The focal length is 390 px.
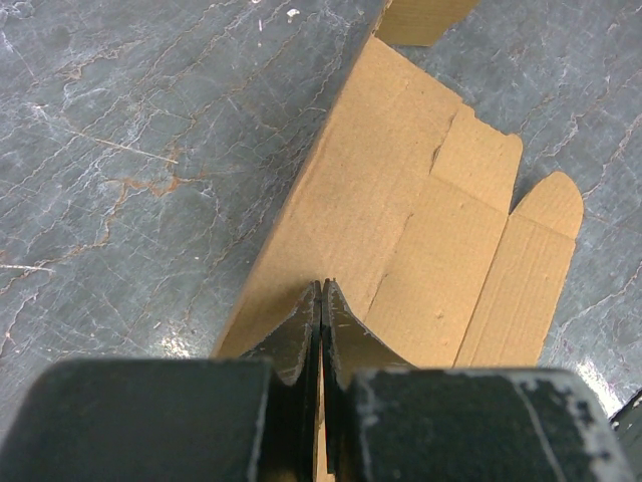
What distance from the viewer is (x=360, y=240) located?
16.0 centimetres

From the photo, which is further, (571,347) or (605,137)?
(605,137)

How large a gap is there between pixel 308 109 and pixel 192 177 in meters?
0.083

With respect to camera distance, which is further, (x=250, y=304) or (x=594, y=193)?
(x=594, y=193)

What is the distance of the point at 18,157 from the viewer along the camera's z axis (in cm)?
21.4

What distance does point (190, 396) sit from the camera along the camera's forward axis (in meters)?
0.032

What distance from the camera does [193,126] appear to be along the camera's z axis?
234 mm

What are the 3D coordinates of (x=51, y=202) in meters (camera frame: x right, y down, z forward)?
(-0.153, -0.022, 0.215)

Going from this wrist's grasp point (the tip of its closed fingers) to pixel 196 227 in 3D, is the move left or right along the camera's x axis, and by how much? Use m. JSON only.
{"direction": "left", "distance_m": 0.074}

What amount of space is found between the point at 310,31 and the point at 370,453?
0.270m

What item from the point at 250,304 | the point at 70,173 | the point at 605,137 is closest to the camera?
the point at 250,304

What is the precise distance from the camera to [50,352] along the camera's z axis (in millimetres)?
209

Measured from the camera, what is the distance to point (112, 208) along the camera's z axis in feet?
0.727

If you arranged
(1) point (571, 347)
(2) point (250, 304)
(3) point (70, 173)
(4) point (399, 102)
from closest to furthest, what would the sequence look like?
1. (2) point (250, 304)
2. (4) point (399, 102)
3. (3) point (70, 173)
4. (1) point (571, 347)

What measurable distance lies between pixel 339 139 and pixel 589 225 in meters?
0.225

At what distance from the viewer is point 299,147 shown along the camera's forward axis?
0.245 meters

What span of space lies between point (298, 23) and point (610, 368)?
12.56 inches

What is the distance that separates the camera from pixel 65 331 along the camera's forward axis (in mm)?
212

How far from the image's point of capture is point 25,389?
20.6 centimetres

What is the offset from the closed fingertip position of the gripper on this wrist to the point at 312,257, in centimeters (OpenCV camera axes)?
(-0.3, -1.3, 0.4)

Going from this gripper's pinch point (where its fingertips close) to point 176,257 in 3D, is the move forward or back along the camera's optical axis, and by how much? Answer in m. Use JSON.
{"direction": "forward", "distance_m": 0.077}

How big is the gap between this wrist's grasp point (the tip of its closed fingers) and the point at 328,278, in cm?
0.7

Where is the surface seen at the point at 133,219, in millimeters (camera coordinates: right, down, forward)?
(-110, -13, 223)

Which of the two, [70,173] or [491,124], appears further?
[491,124]

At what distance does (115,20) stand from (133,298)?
164mm

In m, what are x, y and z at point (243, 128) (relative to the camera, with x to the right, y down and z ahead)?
(-0.051, -0.069, 0.240)

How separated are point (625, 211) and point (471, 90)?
0.485ft
